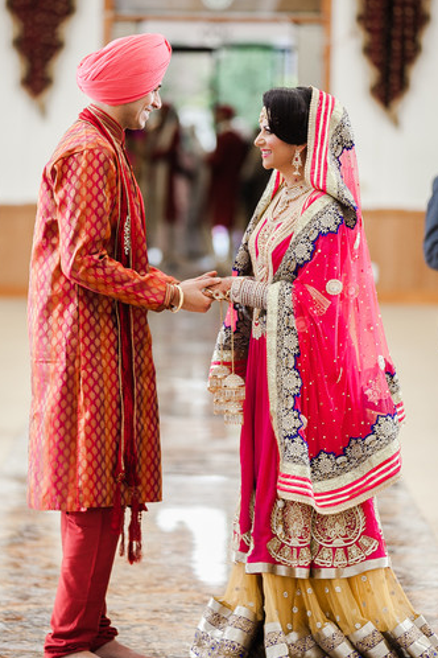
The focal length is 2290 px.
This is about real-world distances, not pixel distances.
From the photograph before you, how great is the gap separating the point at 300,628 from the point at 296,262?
93cm

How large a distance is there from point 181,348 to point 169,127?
9278 mm

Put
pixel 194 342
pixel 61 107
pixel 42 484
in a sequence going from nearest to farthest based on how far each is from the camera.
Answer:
pixel 42 484 < pixel 194 342 < pixel 61 107

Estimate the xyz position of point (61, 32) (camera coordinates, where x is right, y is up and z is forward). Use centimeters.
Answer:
(-149, 281, 2168)

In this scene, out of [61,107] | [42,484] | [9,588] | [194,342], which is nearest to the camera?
[42,484]

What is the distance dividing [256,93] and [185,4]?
619 cm

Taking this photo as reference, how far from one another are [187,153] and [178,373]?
13.1 metres

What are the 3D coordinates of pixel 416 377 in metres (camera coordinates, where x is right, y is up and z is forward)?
(1.29, -0.31, 14.90)

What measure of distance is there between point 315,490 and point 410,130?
16.5m

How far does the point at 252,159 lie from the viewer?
82.8ft

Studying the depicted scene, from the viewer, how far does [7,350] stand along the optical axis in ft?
54.6

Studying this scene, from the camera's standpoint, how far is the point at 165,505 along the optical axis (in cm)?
928

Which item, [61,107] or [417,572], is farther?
[61,107]

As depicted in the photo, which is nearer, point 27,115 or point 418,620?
point 418,620

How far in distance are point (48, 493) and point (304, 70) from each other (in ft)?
55.8

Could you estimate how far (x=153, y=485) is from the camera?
5822 millimetres

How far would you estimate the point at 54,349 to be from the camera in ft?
18.6

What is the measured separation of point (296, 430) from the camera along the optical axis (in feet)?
18.7

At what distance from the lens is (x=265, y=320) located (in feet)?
19.3

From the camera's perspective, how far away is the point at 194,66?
3078 centimetres

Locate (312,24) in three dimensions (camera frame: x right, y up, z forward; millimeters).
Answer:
(902, 2950, 22184)

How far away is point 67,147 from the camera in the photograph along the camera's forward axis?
18.3ft

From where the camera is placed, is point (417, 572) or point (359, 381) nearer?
point (359, 381)
